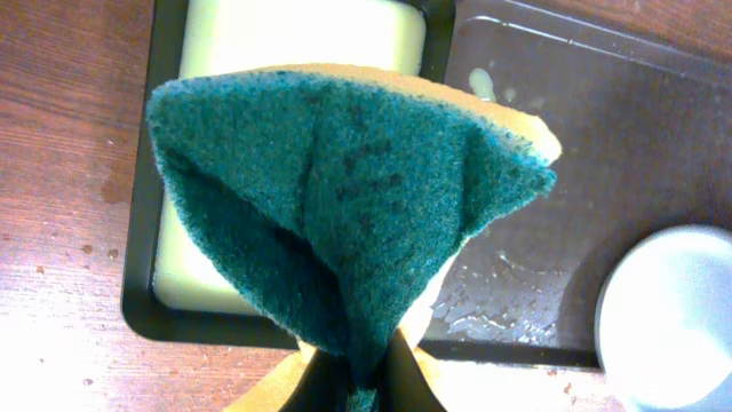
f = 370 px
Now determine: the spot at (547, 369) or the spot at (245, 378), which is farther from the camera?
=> the spot at (547, 369)
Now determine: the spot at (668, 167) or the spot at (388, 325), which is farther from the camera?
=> the spot at (668, 167)
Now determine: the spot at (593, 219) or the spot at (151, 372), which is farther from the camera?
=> the spot at (593, 219)
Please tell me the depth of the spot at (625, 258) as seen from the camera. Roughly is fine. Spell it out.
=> thirty-five centimetres
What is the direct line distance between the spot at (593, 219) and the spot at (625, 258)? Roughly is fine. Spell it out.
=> five centimetres
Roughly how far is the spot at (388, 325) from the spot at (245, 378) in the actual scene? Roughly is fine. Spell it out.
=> twenty-seven centimetres
